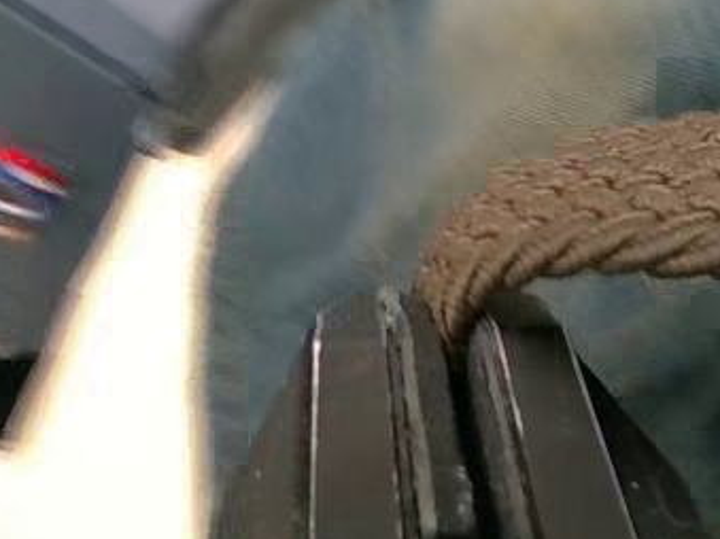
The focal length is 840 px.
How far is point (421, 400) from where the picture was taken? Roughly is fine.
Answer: That's 7cm.
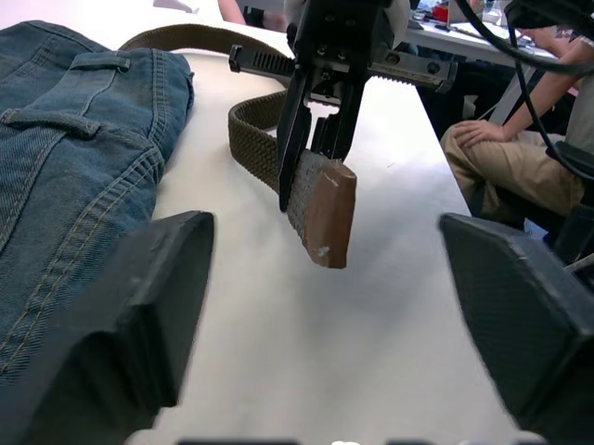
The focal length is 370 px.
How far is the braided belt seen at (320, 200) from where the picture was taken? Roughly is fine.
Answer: That's 13cm.
